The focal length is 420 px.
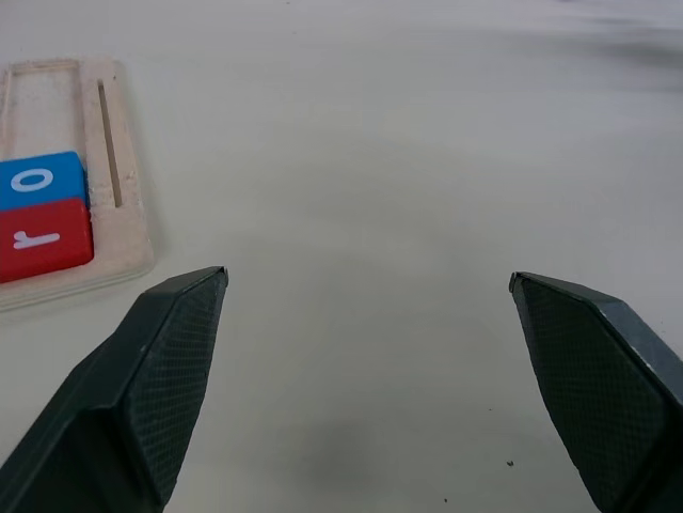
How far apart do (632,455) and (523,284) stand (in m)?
0.04

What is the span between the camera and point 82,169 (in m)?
0.17

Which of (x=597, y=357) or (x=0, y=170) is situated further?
(x=0, y=170)

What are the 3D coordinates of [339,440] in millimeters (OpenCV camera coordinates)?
(0, 45, 103)

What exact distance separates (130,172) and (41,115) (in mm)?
73

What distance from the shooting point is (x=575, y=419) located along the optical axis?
0.07 metres

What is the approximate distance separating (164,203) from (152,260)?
0.115 feet

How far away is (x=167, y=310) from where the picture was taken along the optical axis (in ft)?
0.23

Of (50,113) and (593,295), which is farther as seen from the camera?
(50,113)

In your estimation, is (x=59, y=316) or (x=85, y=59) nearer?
(x=59, y=316)

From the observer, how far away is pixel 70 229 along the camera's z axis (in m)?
0.15

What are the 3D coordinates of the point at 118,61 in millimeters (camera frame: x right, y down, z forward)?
(-136, -121, 254)

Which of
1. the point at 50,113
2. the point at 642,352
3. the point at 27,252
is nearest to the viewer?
the point at 642,352

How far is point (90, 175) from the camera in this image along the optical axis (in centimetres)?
17.7

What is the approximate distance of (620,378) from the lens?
0.06m

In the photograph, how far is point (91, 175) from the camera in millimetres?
177

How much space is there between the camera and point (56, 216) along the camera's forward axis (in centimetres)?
15.0

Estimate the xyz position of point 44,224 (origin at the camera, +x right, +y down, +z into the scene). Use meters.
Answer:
(-0.105, -0.012, 0.147)

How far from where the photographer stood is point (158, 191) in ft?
0.60

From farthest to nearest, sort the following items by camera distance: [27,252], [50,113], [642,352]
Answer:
1. [50,113]
2. [27,252]
3. [642,352]

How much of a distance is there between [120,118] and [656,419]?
0.24m

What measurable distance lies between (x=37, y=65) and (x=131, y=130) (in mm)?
87
